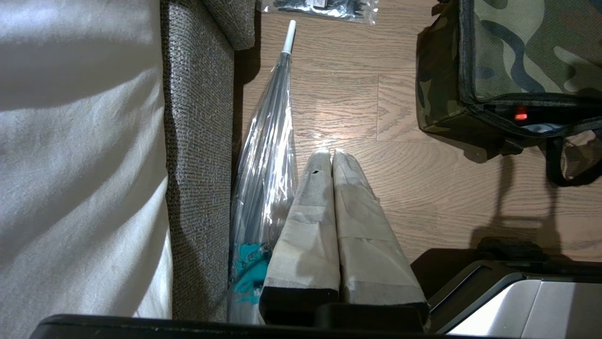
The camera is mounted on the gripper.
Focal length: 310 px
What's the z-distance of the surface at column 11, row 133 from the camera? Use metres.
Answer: 0.131 metres.
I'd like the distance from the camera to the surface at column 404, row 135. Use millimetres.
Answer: Close to 596 millimetres.
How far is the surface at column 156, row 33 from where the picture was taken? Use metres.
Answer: Roughly 0.261 metres.
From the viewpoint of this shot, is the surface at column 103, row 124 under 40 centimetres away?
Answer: yes
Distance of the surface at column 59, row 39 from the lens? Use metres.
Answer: It's 0.153 metres away.
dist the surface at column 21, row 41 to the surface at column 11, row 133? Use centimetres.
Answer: My estimate is 4.1 centimetres.
